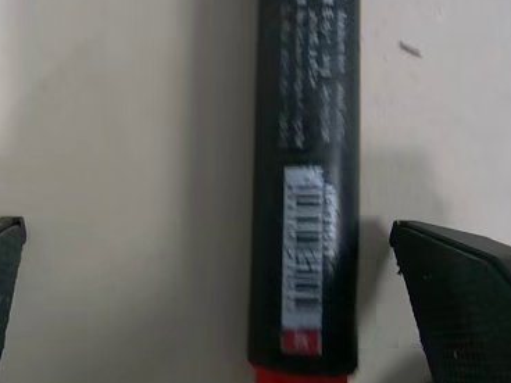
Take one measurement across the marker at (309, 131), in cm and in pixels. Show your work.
Actual size ≈ 1.7 cm
Endpoints: (254, 130), (358, 132)
Size in pixels = √((358 − 254)² + (132 − 130)²) = 104 px
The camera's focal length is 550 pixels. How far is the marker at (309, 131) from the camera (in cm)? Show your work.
Distance from the camera = focal length × actual size ÷ size in pixels = 550 × 1.7 ÷ 104 = 9.0 cm
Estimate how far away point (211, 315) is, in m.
0.102
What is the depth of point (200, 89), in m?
0.103
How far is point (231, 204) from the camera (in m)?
0.103
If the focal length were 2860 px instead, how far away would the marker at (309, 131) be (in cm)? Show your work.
Distance from the camera = focal length × actual size ÷ size in pixels = 2860 × 1.7 ÷ 104 = 46.8 cm
